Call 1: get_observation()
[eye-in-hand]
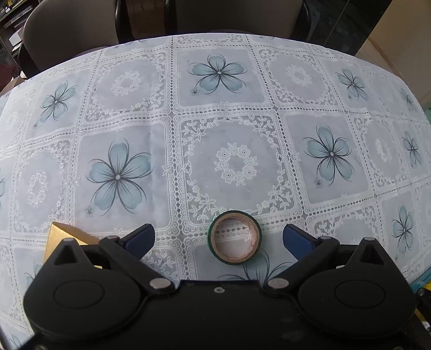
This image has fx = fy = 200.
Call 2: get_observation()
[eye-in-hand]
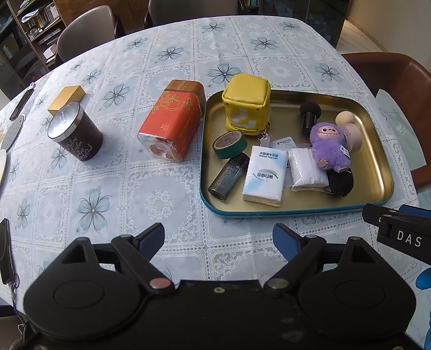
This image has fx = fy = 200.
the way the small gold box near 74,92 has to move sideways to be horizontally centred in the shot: right.
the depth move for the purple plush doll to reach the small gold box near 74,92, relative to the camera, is farther
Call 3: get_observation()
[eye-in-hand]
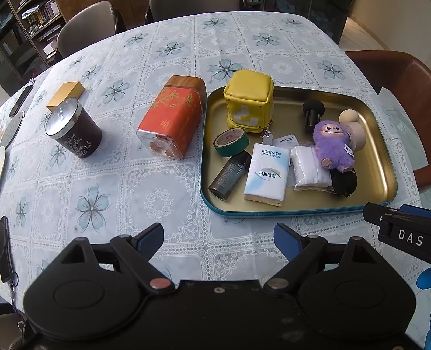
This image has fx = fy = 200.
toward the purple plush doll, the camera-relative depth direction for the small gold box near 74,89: closer
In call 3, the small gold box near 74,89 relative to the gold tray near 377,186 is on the left.
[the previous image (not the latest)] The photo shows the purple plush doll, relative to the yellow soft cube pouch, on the right.
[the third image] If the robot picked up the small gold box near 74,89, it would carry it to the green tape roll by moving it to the right in the frame.
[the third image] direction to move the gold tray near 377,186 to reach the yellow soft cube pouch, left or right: left
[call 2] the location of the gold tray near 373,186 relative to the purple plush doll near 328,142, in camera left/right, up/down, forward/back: 10.5 centimeters right, 6.3 centimeters down and 1.6 centimeters forward
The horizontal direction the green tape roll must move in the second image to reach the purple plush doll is right.
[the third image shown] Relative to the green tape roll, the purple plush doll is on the right in the image.
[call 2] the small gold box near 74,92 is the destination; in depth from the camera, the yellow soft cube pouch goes farther
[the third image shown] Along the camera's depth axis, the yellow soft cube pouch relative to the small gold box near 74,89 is closer.
